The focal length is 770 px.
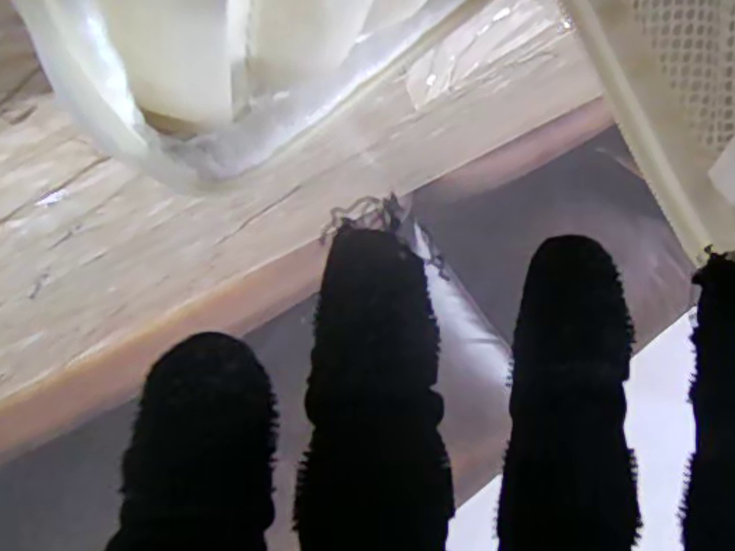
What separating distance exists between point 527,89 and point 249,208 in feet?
0.678

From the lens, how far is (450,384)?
56.9 cm

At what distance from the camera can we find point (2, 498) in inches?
18.57

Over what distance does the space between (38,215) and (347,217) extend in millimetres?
326

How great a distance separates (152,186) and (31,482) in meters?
0.279

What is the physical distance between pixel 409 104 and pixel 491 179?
320 millimetres

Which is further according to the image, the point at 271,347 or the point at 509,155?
the point at 509,155

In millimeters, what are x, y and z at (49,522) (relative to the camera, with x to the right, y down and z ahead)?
(-178, 143, 471)

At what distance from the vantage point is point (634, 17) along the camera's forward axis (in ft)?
0.634

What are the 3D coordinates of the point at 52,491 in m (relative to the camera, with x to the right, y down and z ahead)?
(-0.179, 0.127, 0.480)

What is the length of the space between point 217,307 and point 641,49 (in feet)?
1.305

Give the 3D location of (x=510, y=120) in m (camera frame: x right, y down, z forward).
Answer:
(0.110, -0.116, 0.577)

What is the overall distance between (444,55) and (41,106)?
17.0 cm

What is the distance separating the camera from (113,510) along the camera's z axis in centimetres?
48.2

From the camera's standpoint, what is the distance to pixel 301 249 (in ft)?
1.894

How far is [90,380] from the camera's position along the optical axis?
0.511 meters

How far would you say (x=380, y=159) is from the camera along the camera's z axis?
446mm

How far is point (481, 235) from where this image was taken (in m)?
0.641

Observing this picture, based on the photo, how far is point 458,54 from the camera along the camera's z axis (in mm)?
319
